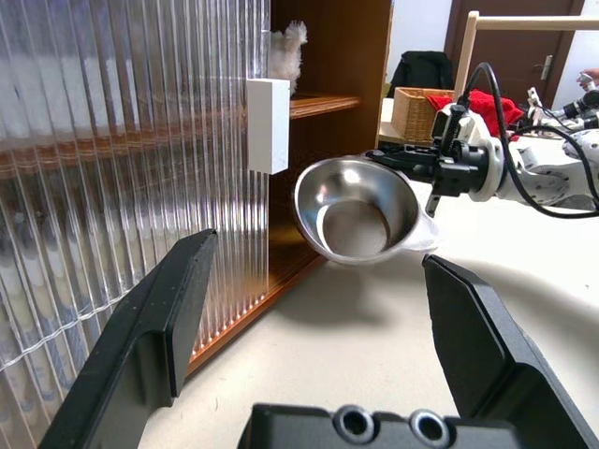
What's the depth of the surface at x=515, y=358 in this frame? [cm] 6.8 centimetres
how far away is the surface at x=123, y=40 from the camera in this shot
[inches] 6.0 inches
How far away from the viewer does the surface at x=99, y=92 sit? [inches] 6.0 inches
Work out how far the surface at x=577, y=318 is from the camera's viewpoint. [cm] 34.0 centimetres
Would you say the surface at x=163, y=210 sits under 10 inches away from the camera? Yes
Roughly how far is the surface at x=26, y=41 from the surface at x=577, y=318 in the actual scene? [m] 0.440 metres
